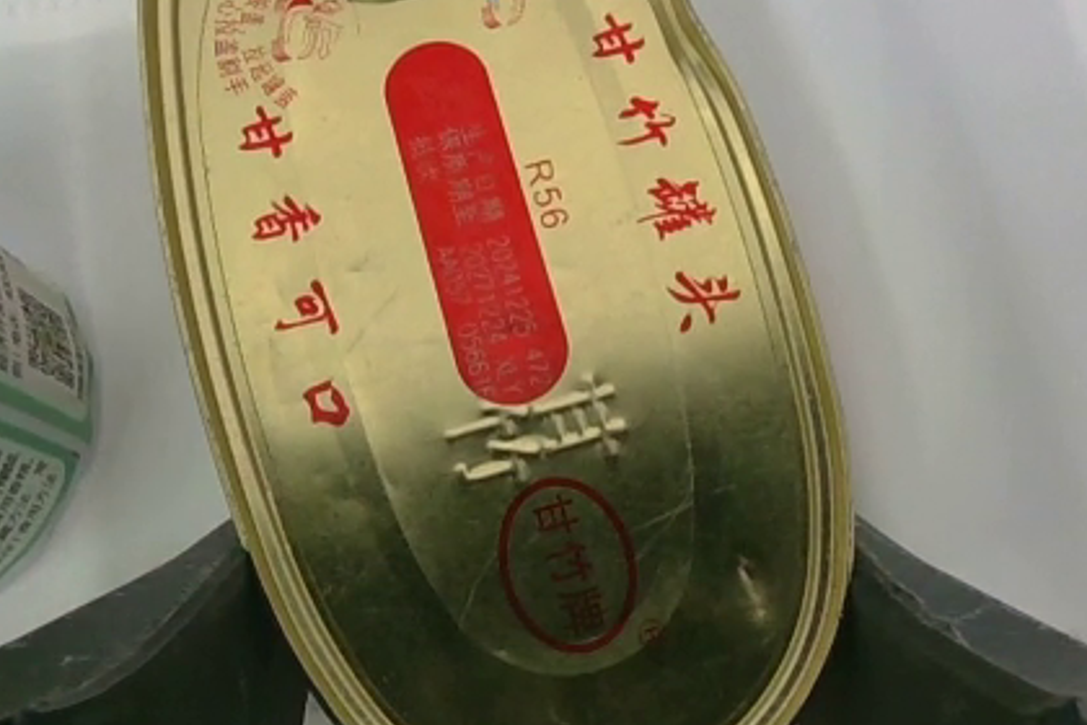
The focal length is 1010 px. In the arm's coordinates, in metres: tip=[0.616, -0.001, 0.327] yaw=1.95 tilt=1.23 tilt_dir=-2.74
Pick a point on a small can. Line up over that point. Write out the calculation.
Small can: pixel (500, 330)
Spot straight below the gripper: (549, 513)
Error right in the picture: about -0.004 m
Error up in the picture: about 0.014 m
Picture right, in the arm's axes = (cos(yaw), sin(yaw)) = (cos(1.95), sin(1.95)) = (-0.370, 0.929)
Picture up, in the arm's axes = (-sin(yaw), cos(yaw)) = (-0.929, -0.370)
Move = error right * picture right + error up * picture up = -0.004 * (-0.370, 0.929) + 0.014 * (-0.929, -0.370) = (-0.012, -0.009) m
Target = tip + move = (0.616, -0.001) + (-0.012, -0.009) = (0.604, -0.010) m
Distance to move = sqrt((-0.012)^2 + (-0.009)^2) = 0.015 m
Lined up to begin with (within 0.02 m)? 0.015 < 0.02, so yes
